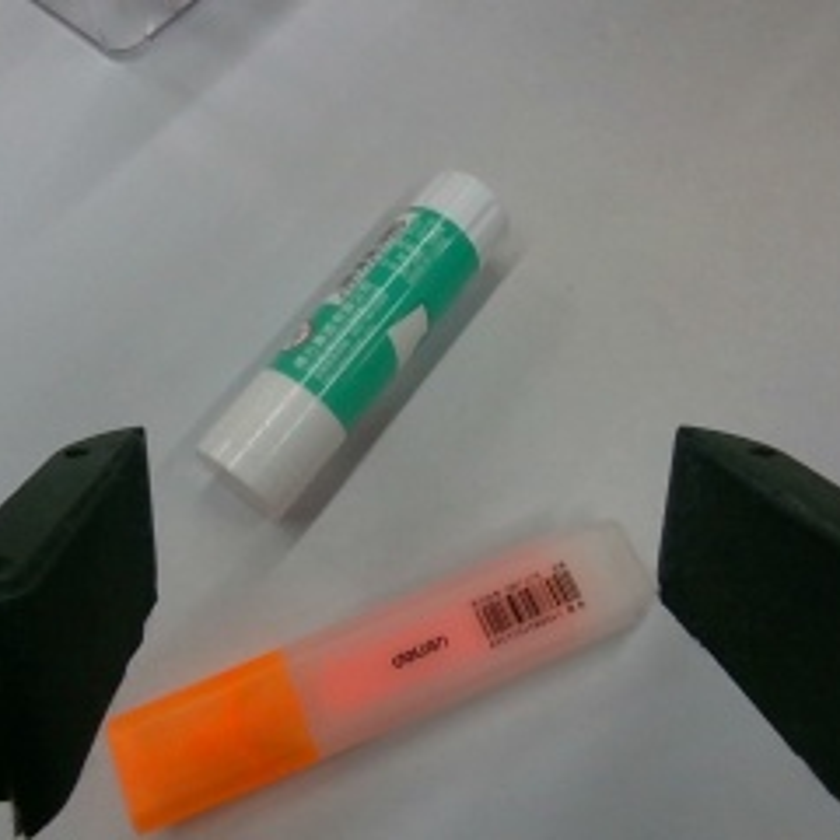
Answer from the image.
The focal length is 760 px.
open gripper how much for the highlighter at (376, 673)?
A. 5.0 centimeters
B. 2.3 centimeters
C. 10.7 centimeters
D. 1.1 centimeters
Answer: B
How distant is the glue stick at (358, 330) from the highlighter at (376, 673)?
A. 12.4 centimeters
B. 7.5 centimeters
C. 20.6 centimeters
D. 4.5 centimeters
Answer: B
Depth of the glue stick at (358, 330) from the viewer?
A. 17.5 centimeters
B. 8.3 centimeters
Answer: A
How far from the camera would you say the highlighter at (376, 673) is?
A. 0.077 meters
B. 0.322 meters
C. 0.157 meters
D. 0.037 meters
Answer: C
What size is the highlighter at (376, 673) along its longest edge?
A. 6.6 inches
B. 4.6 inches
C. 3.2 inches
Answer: B
